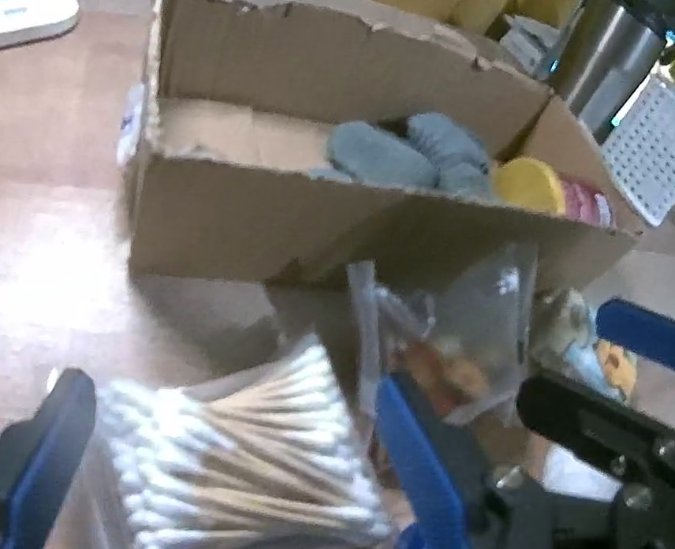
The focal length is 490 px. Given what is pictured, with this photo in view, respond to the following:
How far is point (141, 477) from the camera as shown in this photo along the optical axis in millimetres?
104

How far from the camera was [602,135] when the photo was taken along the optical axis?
424mm

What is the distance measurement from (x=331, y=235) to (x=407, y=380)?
0.069 metres

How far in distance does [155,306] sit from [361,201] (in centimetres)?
8.0

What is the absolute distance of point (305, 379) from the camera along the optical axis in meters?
0.142

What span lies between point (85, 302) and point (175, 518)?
0.283 feet

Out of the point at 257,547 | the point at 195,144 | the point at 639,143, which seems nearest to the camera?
the point at 257,547

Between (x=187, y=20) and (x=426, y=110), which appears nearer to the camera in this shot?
(x=187, y=20)

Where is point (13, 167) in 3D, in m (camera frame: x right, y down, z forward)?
(-0.135, -0.046, 0.167)

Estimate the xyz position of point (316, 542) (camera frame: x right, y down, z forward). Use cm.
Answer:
(-0.2, 7.2, 11.7)

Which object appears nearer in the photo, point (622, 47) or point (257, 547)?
point (257, 547)

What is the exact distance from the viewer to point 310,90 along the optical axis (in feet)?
0.806

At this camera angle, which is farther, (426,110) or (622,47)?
(622,47)

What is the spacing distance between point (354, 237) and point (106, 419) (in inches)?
4.01

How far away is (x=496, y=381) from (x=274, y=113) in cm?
17.7

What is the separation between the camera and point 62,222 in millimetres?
164

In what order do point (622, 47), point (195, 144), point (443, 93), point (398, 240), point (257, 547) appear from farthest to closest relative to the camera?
point (622, 47), point (443, 93), point (195, 144), point (398, 240), point (257, 547)

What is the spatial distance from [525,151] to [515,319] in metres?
0.185

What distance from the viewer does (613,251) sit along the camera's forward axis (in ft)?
0.769

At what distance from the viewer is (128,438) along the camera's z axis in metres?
0.110

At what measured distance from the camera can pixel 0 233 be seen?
0.487 ft

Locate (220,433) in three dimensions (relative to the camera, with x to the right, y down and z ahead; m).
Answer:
(-0.029, 0.042, 0.120)

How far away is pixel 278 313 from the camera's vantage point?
7.24 inches
